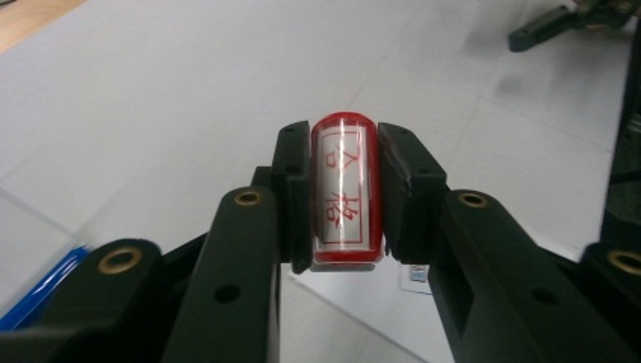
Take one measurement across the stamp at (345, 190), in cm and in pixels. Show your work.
Physical size ≈ 5.0 cm
Edge pixels: (344, 112), (347, 268)
Size in pixels = √((347 - 344)² + (268 - 112)²) = 156 px
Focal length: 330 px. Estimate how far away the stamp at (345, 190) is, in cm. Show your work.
Distance = focal length × physical size / size in pixels = 330 × 5.0 / 156 = 10.6 cm
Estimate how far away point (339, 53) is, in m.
0.30
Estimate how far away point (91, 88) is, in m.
0.28
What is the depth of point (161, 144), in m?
0.25
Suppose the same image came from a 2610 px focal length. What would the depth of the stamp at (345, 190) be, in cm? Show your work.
Distance = focal length × physical size / size in pixels = 2610 × 5.0 / 156 = 83.7 cm
